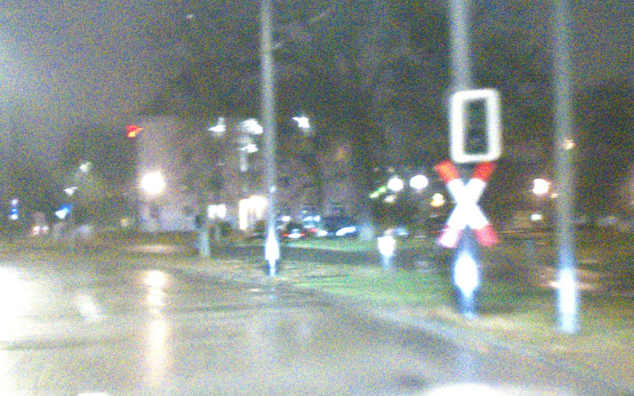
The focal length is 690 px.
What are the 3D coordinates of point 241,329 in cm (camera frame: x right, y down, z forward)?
(-105, 175, 956)

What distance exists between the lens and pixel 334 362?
24.2ft

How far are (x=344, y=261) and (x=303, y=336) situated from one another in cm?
1227

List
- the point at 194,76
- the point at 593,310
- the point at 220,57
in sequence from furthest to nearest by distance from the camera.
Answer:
the point at 194,76 → the point at 220,57 → the point at 593,310

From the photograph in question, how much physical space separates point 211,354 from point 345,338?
1896 millimetres

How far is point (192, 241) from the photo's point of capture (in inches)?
1558

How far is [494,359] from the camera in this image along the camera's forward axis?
7.46 meters

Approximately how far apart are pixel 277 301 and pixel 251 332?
3300mm

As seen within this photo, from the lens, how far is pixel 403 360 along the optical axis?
7.37 m

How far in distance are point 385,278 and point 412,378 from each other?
1039 cm

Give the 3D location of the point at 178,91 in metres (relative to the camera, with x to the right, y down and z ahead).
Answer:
(-4.54, -3.31, 22.64)

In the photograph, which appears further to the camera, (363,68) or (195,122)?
(363,68)

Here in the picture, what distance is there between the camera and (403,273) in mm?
18194

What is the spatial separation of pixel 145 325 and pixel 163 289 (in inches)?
213

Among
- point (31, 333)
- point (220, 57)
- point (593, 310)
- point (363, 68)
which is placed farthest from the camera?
point (363, 68)

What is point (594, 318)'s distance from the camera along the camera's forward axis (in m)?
9.55

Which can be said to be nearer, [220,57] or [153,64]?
[220,57]

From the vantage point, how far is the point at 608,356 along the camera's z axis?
22.7 feet

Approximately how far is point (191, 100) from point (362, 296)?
12.8 metres

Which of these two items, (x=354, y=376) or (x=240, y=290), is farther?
(x=240, y=290)

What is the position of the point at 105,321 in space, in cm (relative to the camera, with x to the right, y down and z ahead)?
(-327, 181, 1059)

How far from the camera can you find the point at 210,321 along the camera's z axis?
408 inches

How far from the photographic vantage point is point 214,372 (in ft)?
22.4
